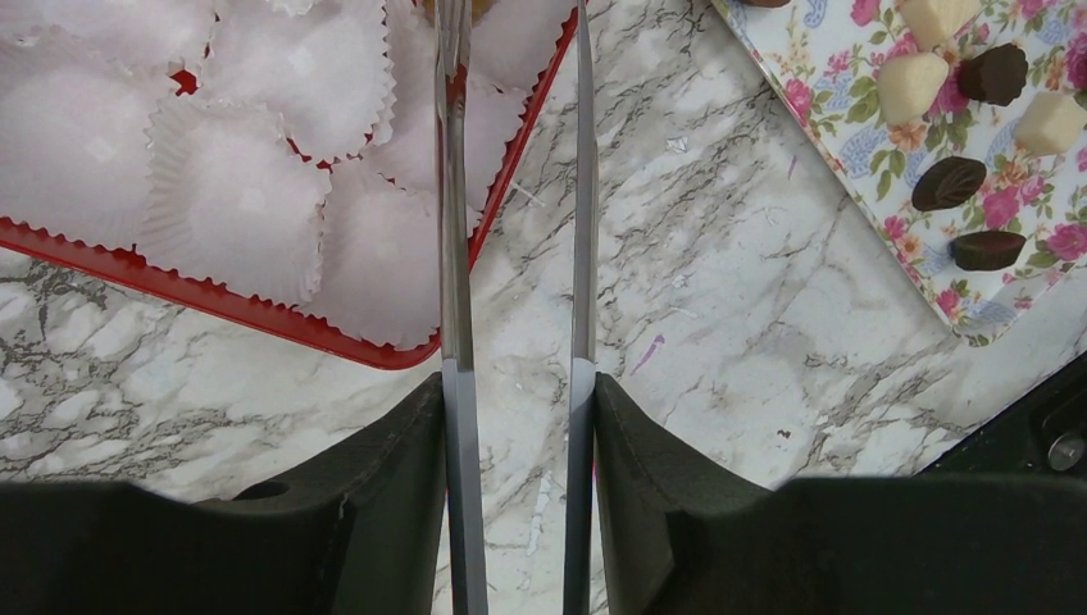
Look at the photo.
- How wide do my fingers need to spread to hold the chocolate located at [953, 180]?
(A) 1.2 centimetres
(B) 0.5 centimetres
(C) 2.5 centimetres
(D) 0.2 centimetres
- C
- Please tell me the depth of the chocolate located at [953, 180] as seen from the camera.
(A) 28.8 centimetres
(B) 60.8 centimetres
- A
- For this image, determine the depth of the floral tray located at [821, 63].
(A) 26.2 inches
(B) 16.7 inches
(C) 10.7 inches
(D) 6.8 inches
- C
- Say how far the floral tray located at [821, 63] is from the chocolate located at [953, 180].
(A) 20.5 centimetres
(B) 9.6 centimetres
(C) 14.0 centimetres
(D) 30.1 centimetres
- B
